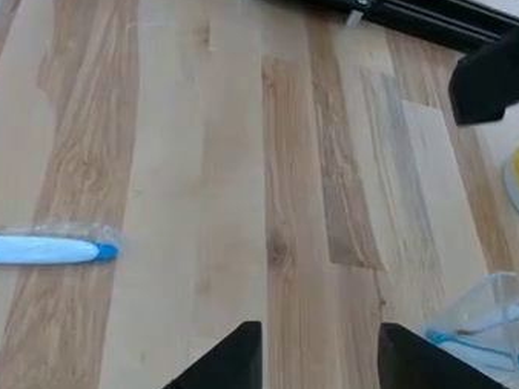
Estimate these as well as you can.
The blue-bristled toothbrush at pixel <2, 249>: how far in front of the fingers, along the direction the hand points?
The blue-bristled toothbrush at pixel <2, 249>: 5 in.

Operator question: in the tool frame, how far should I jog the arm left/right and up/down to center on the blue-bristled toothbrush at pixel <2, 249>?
Go 6 in to the left and 1 in down.

